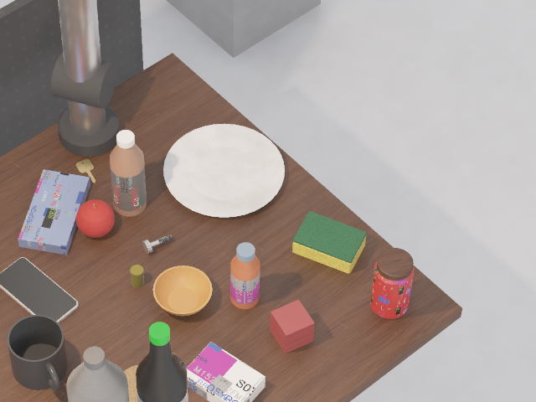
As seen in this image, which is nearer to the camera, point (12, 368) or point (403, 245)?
point (12, 368)

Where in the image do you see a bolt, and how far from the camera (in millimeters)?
[154,244], 2825 millimeters

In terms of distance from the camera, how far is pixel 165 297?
276.8 cm

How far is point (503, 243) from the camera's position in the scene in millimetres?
3733

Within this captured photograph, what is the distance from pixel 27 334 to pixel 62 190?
1.021 feet

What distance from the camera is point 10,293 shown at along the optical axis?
9.069 feet

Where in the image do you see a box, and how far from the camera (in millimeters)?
(54, 212), 2852 millimeters

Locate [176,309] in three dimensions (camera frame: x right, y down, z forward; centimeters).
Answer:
(-15.2, 17.9, 275.7)

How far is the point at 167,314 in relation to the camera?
9.040ft

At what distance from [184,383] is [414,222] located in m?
1.402

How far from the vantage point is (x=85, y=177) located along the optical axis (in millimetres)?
2901

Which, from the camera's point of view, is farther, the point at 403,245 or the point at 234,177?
the point at 403,245

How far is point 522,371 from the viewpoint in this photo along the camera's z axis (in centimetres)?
352.3

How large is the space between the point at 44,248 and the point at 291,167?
462 millimetres

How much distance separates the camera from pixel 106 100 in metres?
2.885

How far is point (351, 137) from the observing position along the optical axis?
12.846ft

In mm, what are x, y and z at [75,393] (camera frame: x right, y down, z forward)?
(-273, 273, 2369)

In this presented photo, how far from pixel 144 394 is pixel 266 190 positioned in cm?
57.6

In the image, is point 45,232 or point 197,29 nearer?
point 45,232
